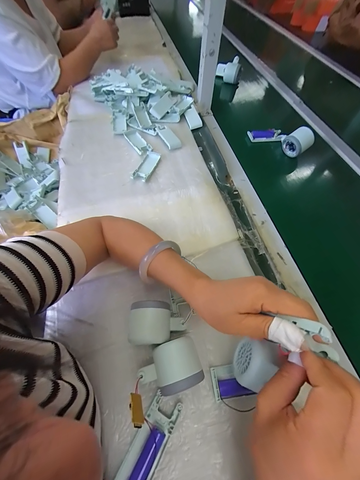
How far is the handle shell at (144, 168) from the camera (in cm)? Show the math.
Edge pixels: (152, 151), (133, 178)
True size ≈ 8.3 cm
Size in the image = sqrt((152 - 133)^2 + (178 - 151)^2) = 33 px
Focal length ≈ 190 px
Depth = focal length * true size / size in the image = 190 * 8.3 / 33 = 47.8 cm
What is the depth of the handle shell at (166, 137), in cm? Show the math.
Edge pixels: (156, 124), (175, 149)
True size ≈ 8.7 cm
Size in the image = sqrt((175 - 156)^2 + (149 - 124)^2) = 31 px
Depth = focal length * true size / size in the image = 190 * 8.7 / 31 = 53.3 cm
